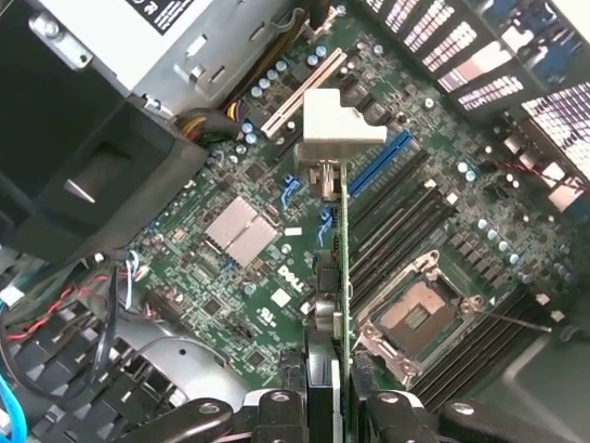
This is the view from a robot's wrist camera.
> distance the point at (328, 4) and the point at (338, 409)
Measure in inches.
Looks like 9.7 in.
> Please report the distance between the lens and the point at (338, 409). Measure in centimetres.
Around 12.3 cm.
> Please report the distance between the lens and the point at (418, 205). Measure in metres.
I'd say 0.335 m.
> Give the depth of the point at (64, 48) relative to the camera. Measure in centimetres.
20.0 cm, roughly.
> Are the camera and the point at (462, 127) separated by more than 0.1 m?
Yes.
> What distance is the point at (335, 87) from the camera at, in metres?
Its depth is about 0.341 m.
